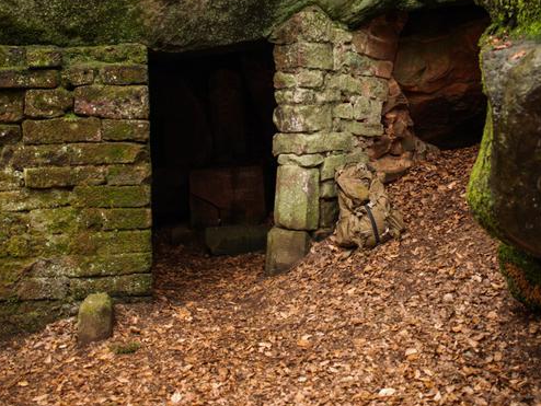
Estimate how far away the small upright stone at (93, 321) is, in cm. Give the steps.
Endpoints: (95, 293), (95, 342)
Real size ≈ 32.6 cm
Apparent size = 342 - 293 = 49 px
Focal length ≈ 700 px
Distance = focal length * real size / apparent size = 700 * 32.6 / 49 = 465.7 cm
